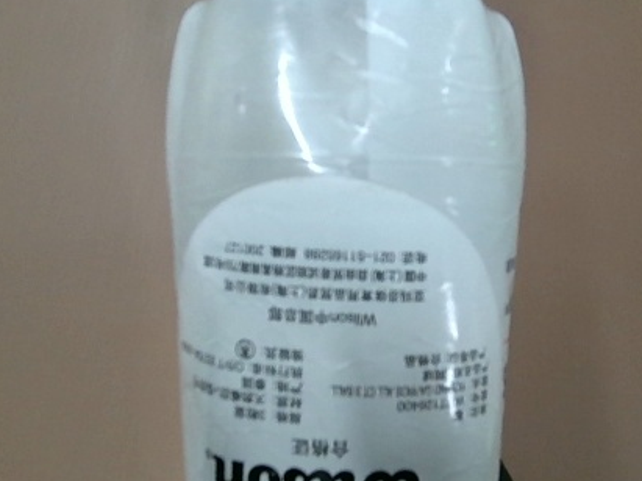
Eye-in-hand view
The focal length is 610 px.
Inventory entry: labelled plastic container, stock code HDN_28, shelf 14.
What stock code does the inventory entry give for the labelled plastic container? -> The stock code is HDN_28.
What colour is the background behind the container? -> The background is brown.
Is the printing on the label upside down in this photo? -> Yes, the printing on the label is upside down.
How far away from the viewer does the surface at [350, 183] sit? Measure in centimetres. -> 9.7 cm.
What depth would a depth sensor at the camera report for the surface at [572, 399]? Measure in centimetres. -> 23.9 cm.
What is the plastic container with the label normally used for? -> It is normally used for packing and storing things, and its label suggests it is for balls.
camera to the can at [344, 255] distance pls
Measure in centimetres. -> 9.6 cm.
